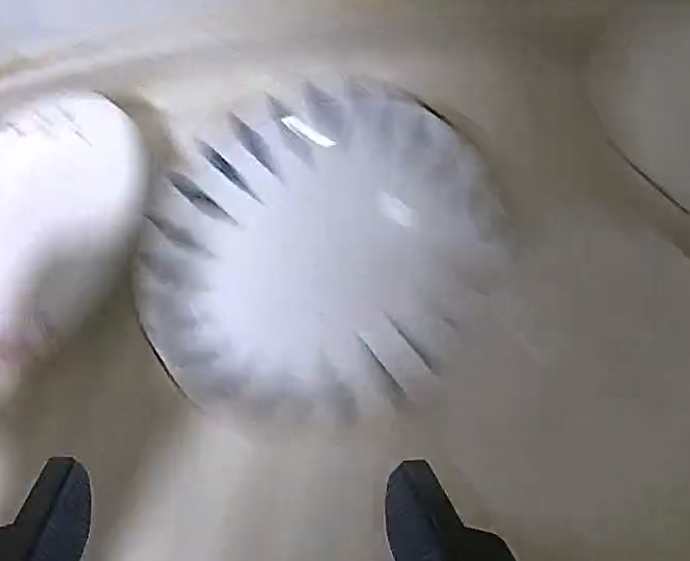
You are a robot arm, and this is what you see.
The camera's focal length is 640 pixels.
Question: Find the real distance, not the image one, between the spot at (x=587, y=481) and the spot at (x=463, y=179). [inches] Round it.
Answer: 6 inches

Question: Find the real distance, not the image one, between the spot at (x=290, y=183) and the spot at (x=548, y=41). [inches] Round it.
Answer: 7 inches

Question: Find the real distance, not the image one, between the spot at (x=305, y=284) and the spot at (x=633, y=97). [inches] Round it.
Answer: 7 inches

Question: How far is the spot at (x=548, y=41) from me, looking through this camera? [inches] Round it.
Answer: 13 inches

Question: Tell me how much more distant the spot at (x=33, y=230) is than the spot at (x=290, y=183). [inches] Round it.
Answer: 2 inches

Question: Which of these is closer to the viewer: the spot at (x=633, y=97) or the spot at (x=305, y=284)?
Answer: The spot at (x=633, y=97)

